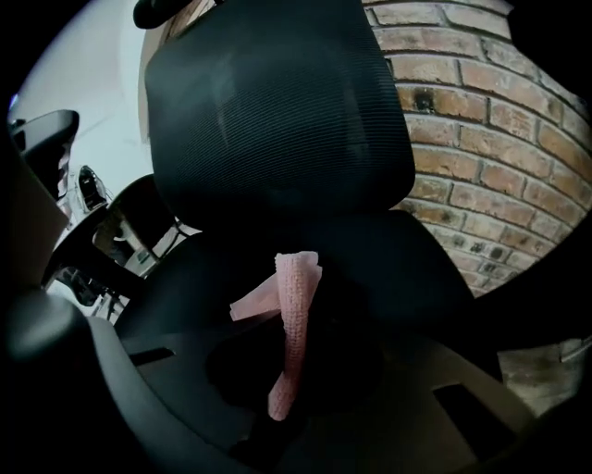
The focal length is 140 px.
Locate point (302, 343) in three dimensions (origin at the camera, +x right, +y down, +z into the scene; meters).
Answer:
(0.003, 0.076, 0.086)

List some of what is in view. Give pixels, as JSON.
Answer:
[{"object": "seat", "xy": [408, 269]}]

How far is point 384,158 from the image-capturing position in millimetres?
140

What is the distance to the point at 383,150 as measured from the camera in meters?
0.13

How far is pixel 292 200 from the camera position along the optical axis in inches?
8.01

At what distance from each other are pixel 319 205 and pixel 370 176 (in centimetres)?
8.0

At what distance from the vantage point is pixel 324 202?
196mm

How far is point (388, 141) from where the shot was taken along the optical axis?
12.5 cm

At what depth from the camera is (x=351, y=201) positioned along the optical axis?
0.19m

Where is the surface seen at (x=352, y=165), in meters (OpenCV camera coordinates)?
(0.067, -0.088, 0.154)

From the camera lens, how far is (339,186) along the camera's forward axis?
17.6 centimetres

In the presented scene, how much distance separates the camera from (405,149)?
0.416 feet
